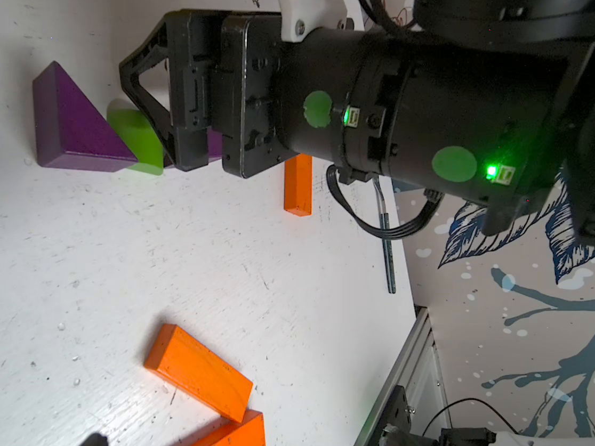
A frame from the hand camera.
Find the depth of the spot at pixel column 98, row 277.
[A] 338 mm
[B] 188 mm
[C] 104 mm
B
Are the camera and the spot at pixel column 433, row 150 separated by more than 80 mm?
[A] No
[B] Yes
B
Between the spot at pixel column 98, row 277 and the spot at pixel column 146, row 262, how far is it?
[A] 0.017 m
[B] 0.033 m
B
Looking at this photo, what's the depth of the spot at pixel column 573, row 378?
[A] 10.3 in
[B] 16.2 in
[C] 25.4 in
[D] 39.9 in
C
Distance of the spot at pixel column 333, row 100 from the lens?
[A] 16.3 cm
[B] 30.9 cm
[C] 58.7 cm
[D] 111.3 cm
A
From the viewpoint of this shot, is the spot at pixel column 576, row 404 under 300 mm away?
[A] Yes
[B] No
B
